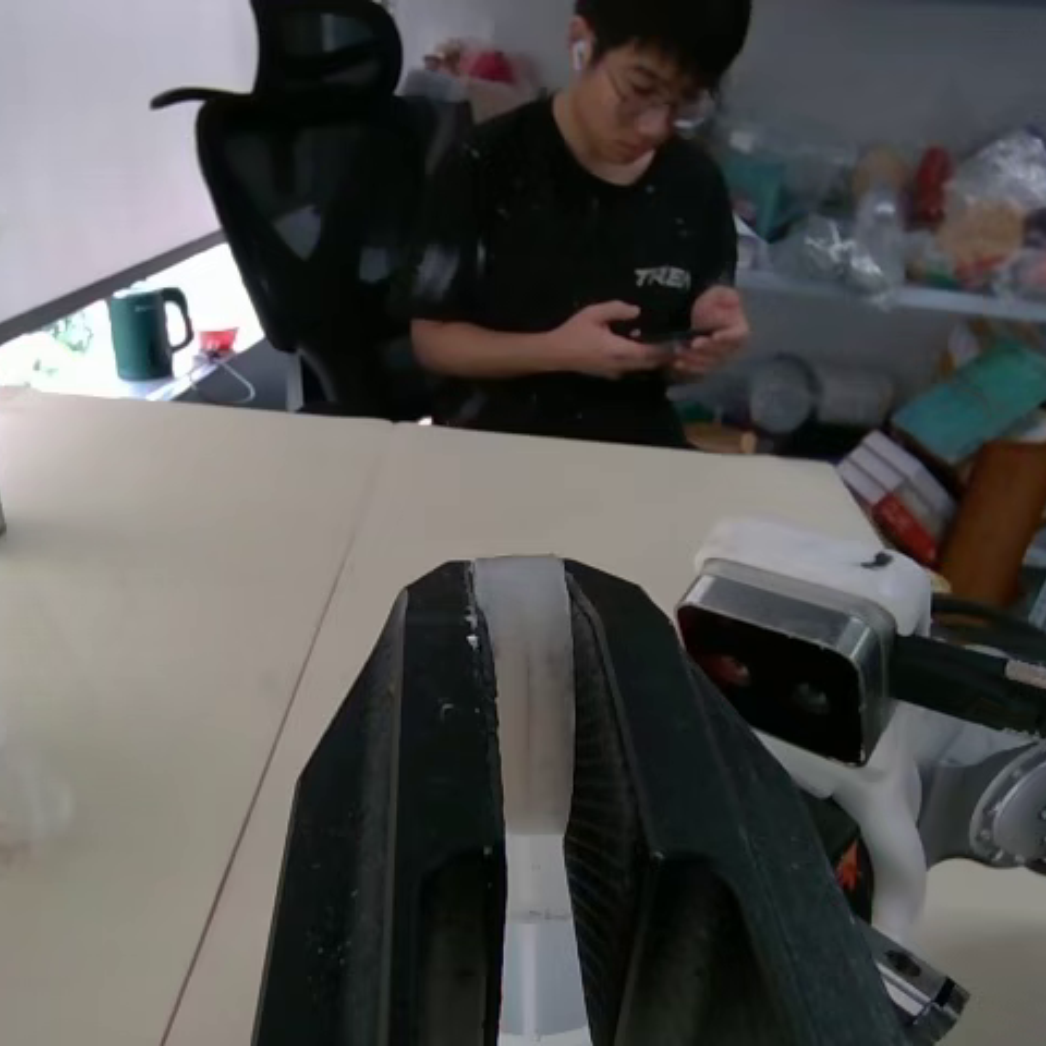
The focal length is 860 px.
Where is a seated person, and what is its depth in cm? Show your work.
Location: (643, 221)
Opposite edges: (422, 220), (734, 224)
Size in the image = √((734 − 422)² + (224 − 220)²) = 312 px
Real size ≈ 37.8 cm
Depth = focal length × real size / size in the image = 860 × 37.8 / 312 = 104.2 cm
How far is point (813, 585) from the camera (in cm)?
17.2
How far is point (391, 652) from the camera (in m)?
0.080
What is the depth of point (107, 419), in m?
0.748
